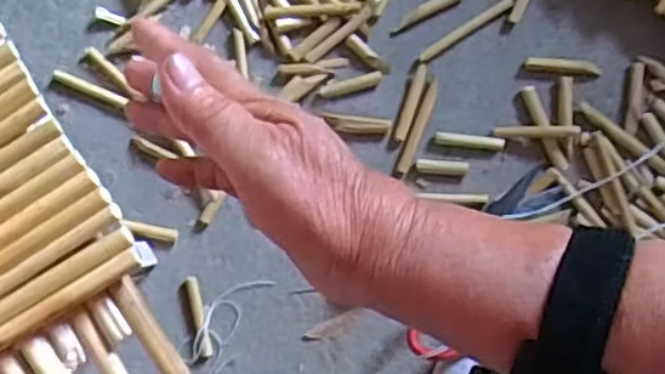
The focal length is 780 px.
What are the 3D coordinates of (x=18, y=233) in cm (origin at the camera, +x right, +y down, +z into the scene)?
(-12.3, 1.8, 30.0)

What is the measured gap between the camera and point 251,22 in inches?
21.83

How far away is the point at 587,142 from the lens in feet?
1.807

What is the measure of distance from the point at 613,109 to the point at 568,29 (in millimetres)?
66

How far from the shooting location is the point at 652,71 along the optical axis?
558 millimetres

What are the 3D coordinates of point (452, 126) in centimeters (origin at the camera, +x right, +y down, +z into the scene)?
(8.5, -4.3, 55.6)

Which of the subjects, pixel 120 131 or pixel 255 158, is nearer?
pixel 255 158

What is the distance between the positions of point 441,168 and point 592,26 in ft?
0.499

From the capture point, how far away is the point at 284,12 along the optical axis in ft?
1.801

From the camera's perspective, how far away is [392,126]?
0.557 metres

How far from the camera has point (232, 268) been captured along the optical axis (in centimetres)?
55.4

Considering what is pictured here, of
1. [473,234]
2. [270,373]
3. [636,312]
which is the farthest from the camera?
[270,373]

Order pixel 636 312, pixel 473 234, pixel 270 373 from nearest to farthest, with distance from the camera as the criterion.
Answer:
pixel 636 312 → pixel 473 234 → pixel 270 373

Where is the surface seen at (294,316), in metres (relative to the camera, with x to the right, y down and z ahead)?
(-0.027, 0.092, 0.553)

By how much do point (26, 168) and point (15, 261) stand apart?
37 millimetres

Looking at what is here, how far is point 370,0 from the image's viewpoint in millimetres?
551

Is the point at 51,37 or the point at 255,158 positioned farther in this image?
the point at 51,37

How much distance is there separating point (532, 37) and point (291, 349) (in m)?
0.281

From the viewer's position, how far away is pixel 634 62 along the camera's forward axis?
559 millimetres

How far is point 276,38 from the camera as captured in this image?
554mm

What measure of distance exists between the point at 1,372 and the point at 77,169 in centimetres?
8.7

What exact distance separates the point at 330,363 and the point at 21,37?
1.077 ft
